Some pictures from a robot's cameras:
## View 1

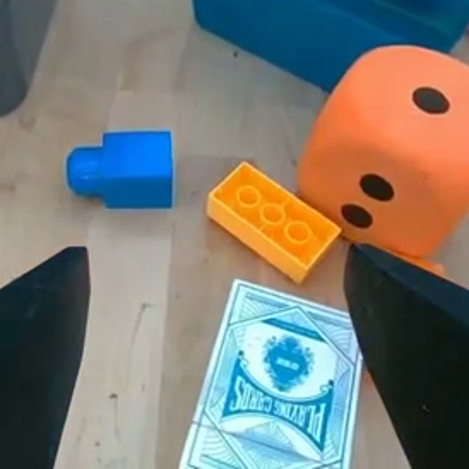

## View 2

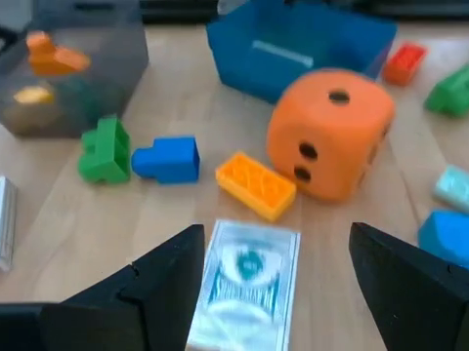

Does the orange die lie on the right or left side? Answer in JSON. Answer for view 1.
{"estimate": "right"}
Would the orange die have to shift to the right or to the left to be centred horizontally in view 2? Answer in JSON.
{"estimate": "left"}
